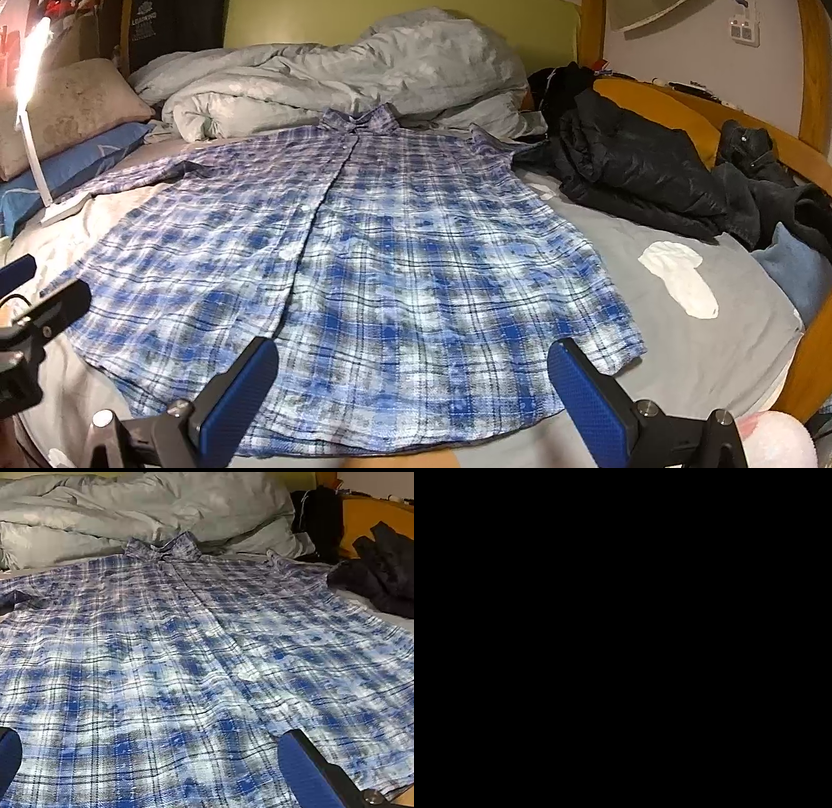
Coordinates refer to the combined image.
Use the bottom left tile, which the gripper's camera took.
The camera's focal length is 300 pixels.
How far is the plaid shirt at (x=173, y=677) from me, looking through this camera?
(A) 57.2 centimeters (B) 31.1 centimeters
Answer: (B)
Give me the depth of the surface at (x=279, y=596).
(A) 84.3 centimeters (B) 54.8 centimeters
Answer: (B)
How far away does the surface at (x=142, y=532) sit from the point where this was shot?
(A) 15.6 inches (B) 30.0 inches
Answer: (B)
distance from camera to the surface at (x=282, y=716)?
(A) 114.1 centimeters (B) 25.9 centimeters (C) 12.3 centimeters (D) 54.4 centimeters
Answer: (B)
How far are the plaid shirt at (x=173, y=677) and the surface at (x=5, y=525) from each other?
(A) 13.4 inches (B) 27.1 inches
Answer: (B)
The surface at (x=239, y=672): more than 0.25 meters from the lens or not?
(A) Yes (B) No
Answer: (A)
